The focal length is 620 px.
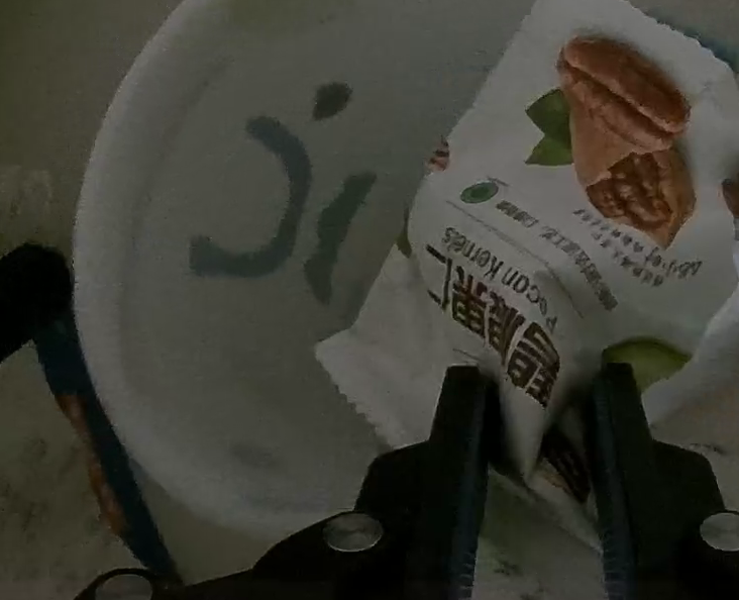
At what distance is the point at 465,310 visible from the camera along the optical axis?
11.5 centimetres

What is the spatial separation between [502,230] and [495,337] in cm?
1.8

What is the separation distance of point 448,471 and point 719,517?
0.037 meters

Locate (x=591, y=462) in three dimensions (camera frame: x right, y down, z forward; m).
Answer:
(0.033, 0.026, 0.098)

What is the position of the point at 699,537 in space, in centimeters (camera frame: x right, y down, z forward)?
(3.7, 3.0, 6.9)

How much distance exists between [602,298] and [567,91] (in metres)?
0.036

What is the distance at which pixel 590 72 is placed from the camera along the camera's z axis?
102 mm

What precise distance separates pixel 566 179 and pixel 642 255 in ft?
0.058

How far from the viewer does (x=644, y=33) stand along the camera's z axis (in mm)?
98

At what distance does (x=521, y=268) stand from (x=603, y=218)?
1.5 cm

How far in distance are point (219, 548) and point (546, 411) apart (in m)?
0.527

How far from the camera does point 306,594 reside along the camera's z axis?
7.3cm

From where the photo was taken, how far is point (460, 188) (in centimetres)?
11.4

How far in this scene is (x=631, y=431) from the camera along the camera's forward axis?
0.298ft

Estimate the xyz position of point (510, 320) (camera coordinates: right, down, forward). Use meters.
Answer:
(0.023, 0.003, 0.107)

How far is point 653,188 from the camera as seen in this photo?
96mm

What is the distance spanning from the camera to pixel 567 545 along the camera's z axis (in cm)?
11.4

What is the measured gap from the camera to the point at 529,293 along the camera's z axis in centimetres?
10.4
